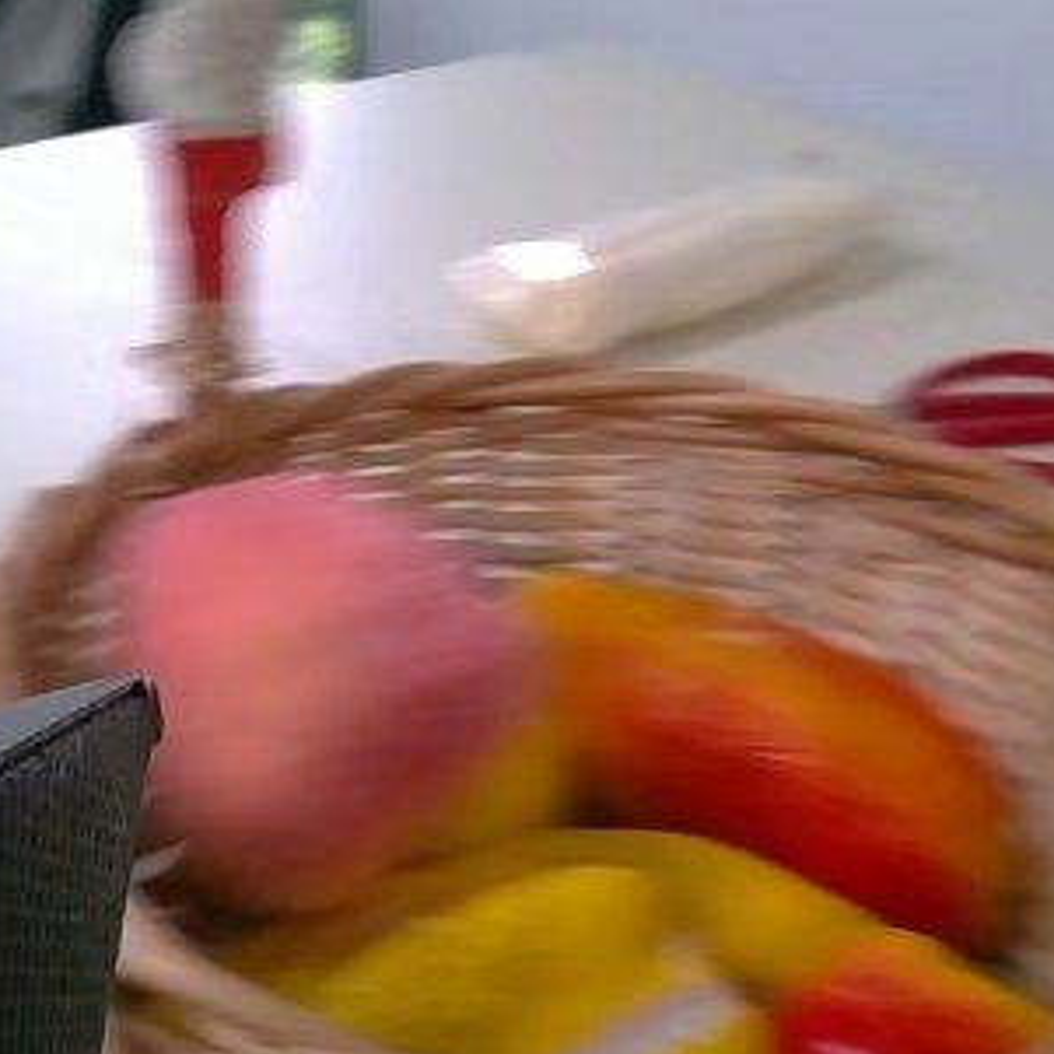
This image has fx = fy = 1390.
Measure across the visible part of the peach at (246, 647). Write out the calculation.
Real span ≈ 7.0 cm
Endpoints: (121, 539), (437, 811)
Span in the image = sqrt((437 - 121)^2 + (811 - 539)^2) = 417 px
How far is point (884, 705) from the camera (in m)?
0.267
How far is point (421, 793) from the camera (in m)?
0.218
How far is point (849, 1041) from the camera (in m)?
0.203
